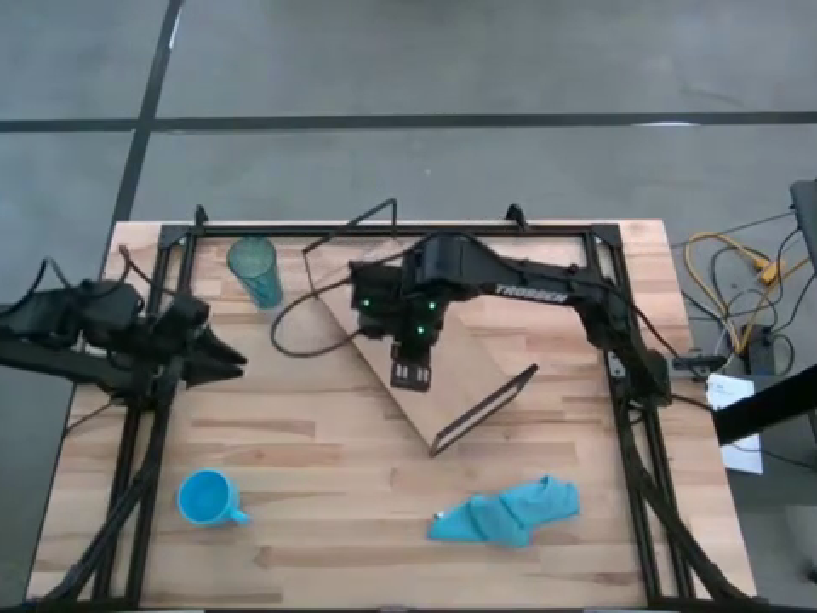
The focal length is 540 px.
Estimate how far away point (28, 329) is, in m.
0.69
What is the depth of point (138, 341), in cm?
71.0
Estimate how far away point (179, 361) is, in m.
0.69
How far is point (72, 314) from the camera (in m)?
0.69
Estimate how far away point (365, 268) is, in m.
0.67
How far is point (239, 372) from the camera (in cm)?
75.6
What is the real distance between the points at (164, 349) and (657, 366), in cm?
76.9
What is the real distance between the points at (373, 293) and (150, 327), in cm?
30.1
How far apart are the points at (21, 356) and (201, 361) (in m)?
0.34
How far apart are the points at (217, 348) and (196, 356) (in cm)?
5.8
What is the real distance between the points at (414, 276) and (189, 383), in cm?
30.8
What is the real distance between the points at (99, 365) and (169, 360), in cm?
25.1
